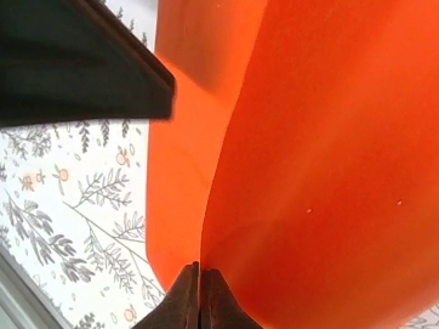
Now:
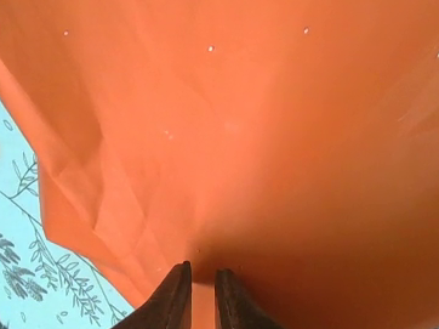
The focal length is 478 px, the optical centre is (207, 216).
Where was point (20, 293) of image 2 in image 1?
[73, 278]
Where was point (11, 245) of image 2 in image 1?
[70, 242]
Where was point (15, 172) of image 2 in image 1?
[79, 189]
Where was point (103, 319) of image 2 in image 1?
[136, 288]
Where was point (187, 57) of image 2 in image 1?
[200, 108]
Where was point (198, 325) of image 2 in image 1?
hidden
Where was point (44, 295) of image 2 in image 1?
[92, 277]
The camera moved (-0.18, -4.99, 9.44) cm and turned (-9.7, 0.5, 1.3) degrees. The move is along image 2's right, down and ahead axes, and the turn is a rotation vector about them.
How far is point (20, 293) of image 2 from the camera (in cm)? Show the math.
Same point in image 1: (73, 278)
Lens distortion: small
Without the rotation = (73, 278) rotated by (9.7, -0.5, -1.3) degrees = (70, 200)
Disparity in y = 200 − 293 = -93 px
Pixels from centre = 200 − 216 = -16 px
Depth = (focal length × move down − pixels from centre × move ahead) / disparity = (478 × (-4.99) − (-16) × 9.44) / (-93) = (-2385.22 − (-151.04)) / (-93) = -2234.18 / (-93) = 24.0 cm
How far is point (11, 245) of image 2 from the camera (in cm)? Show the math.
Same point in image 1: (70, 242)
Lens distortion: small
Without the rotation = (70, 242) rotated by (9.7, -0.5, -1.3) degrees = (65, 164)
Disparity in y = 164 − 245 = -81 px
Pixels from centre = 164 − 216 = -52 px
Depth = (focal length × move down − pixels from centre × move ahead) / disparity = (478 × (-4.99) − (-52) × 9.44) / (-81) = (-2385.22 − (-490.88)) / (-81) = -1894.34 / (-81) = 23.4 cm
